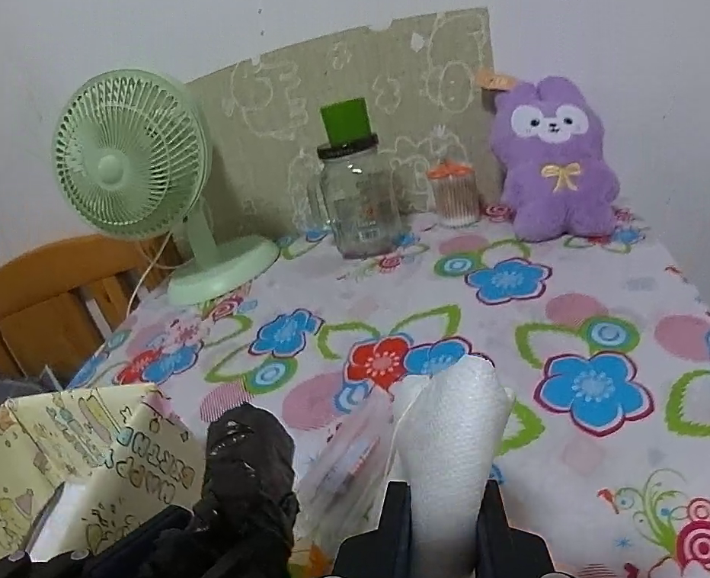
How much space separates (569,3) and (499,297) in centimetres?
41.8

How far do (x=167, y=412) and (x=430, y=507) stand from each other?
192 millimetres

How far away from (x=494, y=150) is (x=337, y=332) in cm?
29.8

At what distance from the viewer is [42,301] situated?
890 mm

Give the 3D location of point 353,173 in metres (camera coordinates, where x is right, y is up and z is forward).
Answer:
(-0.005, 0.131, 0.523)

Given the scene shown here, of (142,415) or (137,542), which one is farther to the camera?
(142,415)

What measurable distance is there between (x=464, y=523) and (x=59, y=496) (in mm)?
377

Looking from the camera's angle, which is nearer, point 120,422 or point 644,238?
point 120,422

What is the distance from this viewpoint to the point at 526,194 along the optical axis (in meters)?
0.489

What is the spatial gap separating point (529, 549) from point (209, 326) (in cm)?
48.5

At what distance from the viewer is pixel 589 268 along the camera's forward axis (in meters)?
0.417

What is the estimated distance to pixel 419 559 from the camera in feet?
0.314

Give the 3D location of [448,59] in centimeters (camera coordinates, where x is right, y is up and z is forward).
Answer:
(10.8, 30.9, 56.3)

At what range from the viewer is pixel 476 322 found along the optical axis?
0.381 meters

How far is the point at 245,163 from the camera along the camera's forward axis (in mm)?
697

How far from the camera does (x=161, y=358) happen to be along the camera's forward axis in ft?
1.604

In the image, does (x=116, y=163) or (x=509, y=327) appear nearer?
(x=509, y=327)

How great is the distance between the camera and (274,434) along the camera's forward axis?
0.181 meters

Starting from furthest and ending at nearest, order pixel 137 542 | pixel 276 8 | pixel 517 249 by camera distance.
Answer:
1. pixel 276 8
2. pixel 517 249
3. pixel 137 542

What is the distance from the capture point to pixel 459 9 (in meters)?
0.526

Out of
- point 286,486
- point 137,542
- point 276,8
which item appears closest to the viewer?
point 137,542

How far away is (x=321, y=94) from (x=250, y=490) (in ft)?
1.926

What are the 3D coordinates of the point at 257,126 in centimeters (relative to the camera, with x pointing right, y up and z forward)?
(-15.1, 24.4, 66.4)
